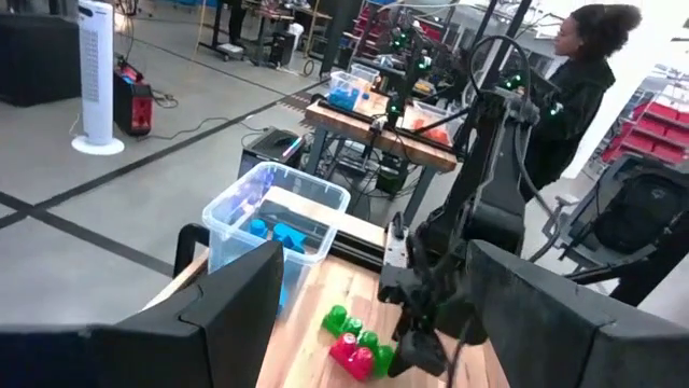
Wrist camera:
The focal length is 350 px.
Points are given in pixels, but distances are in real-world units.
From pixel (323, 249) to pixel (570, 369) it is 0.45 m.
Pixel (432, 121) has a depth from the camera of 1.91 m.
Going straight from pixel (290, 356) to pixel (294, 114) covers 4.11 m.
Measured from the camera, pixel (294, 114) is 4.38 m away.
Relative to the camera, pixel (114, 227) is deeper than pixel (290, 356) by 1.30 m.
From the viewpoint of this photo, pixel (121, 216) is 1.91 m away.
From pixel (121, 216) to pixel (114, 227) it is 0.12 m.
